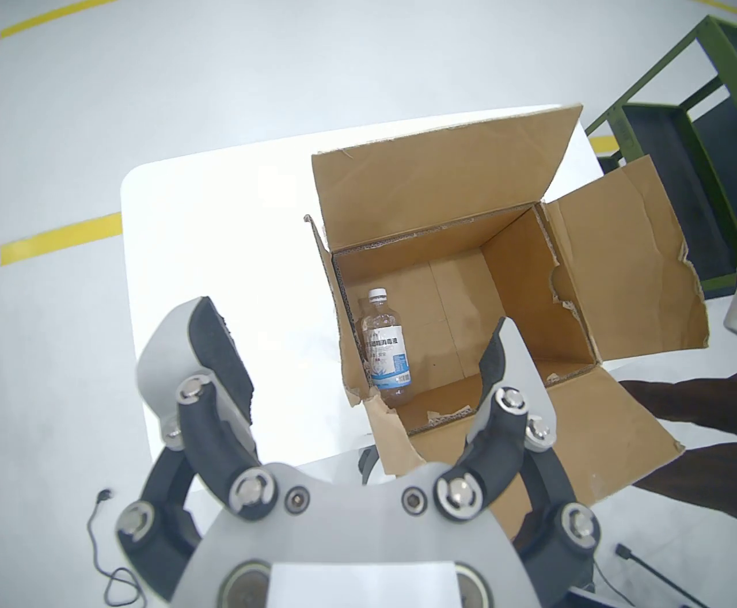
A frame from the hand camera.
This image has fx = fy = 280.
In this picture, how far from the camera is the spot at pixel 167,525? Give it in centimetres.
~6 centimetres.
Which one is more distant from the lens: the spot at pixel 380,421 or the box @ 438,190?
The box @ 438,190.
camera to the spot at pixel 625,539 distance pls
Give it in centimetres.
~103 centimetres.
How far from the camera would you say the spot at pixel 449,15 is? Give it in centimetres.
~143 centimetres.
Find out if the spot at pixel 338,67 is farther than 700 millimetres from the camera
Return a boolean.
True
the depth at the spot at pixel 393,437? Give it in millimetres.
~217 millimetres.
